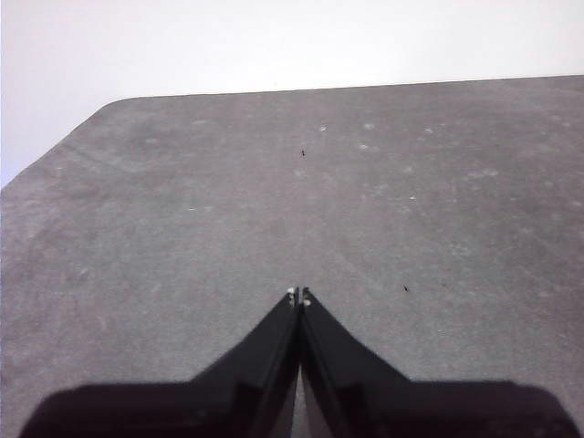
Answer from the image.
Operator: Tell me the distance from the viewpoint to pixel x=446, y=218. Report lengths in millimeters. No need to be exact. Answer in JSON.
Robot: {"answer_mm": 382}
Operator: Tell me the distance from the viewpoint to pixel x=240, y=192. Report lengths in millimeters. No need to be exact. Answer in JSON.
Robot: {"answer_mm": 445}
Operator: Tell me the distance from the viewpoint to pixel x=57, y=85. Report lengths in millimeters. No need to be exact. Answer in JSON.
Robot: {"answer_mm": 733}
Operator: Tell me the distance from the viewpoint to pixel x=568, y=378. Report lengths in millimeters. No need to be exact. Answer in JSON.
Robot: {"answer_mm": 239}
Operator: Tell me the distance from the viewpoint to pixel x=253, y=399. Report lengths in millimeters. No need to be exact. Answer in JSON.
Robot: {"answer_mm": 67}
